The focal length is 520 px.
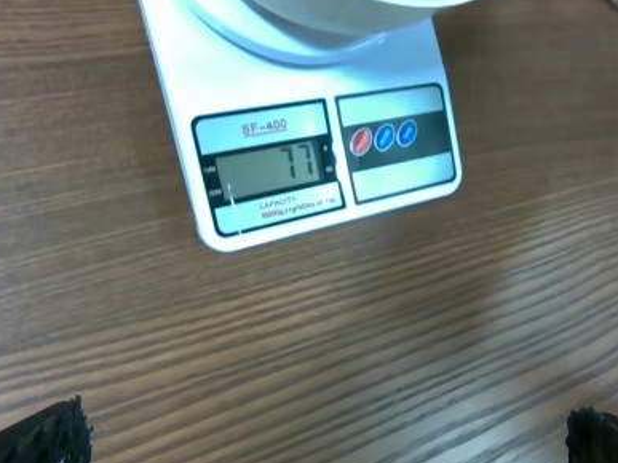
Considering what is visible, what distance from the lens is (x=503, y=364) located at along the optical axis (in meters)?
0.308

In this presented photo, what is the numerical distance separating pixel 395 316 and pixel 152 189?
0.143m

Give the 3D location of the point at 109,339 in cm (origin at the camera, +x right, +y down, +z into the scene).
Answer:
(-8.7, 4.8, 23.2)

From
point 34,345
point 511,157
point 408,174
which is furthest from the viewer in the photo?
point 511,157

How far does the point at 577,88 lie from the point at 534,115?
0.161 feet

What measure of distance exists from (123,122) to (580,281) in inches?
11.65

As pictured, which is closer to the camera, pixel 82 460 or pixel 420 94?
pixel 82 460

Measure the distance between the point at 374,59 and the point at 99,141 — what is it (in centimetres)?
13.9

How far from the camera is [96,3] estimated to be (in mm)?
245

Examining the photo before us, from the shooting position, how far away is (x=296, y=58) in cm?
24.6

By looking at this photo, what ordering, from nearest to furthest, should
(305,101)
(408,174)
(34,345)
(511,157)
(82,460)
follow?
(82,460)
(34,345)
(305,101)
(408,174)
(511,157)

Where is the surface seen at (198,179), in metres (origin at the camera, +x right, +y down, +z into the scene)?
(-0.048, -0.023, 0.235)

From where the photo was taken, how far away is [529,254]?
323mm

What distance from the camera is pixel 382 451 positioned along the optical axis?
273mm

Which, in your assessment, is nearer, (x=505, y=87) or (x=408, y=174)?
(x=408, y=174)

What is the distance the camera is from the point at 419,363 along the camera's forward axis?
286 millimetres

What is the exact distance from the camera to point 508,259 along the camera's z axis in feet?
1.039

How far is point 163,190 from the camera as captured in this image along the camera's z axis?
24.7 cm

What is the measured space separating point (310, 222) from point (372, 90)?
77 mm

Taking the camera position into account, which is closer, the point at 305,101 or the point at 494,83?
the point at 305,101

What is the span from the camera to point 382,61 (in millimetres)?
271

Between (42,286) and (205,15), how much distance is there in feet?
0.444

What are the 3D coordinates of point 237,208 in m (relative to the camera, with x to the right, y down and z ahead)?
(-0.033, -0.010, 0.242)
